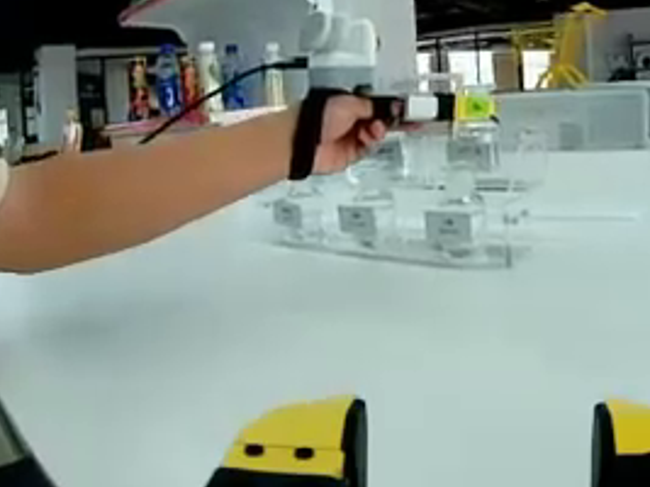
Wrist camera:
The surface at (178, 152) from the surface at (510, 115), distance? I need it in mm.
1049
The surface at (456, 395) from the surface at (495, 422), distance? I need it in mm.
35
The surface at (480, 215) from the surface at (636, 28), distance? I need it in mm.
5342
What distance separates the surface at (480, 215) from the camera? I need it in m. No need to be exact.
0.46
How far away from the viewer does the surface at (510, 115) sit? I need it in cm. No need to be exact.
125
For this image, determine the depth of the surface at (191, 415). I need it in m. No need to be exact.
0.29
